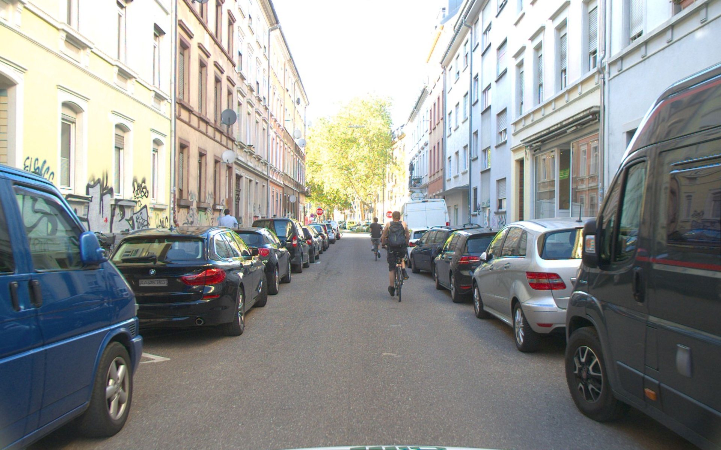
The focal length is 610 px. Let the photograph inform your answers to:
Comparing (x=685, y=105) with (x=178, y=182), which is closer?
(x=685, y=105)

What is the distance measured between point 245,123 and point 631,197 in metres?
29.7

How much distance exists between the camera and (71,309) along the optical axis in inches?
148

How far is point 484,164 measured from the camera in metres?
28.9

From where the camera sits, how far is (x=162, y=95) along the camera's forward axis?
59.3ft

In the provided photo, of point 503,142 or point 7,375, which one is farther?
point 503,142

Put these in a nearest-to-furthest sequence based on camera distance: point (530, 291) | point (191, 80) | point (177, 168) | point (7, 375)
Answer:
point (7, 375), point (530, 291), point (177, 168), point (191, 80)

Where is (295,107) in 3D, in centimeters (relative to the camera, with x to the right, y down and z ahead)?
(-684, -1052, 5860)

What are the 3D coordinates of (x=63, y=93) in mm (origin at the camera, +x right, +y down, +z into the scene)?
(-6094, -2457, 12191)

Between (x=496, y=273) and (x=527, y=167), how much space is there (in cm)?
1310

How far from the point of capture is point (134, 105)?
16162mm

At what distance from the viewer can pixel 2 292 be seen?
3.04 m

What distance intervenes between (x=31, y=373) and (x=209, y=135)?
72.6 ft

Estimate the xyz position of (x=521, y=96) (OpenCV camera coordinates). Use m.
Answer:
(5.75, -4.41, 22.52)

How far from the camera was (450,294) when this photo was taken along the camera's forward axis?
45.0ft

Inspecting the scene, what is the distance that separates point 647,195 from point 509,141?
2024cm

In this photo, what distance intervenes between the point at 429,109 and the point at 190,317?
143 feet

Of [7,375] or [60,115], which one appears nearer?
[7,375]

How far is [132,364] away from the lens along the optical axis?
470 centimetres

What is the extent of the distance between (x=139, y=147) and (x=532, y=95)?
1269 centimetres

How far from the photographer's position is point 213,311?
24.9ft

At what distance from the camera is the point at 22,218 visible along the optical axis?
351 centimetres

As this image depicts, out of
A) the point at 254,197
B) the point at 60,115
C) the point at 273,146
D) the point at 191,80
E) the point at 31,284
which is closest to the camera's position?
the point at 31,284
